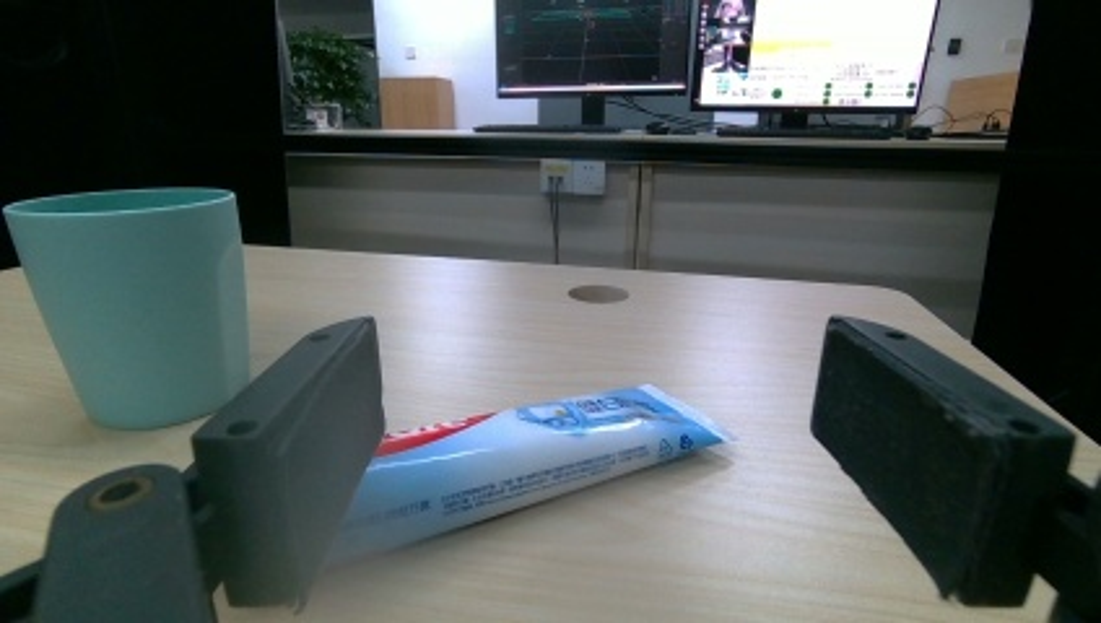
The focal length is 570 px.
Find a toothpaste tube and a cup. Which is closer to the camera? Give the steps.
Toothpaste tube: at (463, 471), depth ≈ 19.0 cm
Cup: at (131, 258), depth ≈ 22.8 cm
Compare the depths: 19.0 < 22.8
Closer: toothpaste tube
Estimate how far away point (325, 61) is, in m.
2.155
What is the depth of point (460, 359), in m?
0.336
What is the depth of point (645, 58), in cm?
168.5
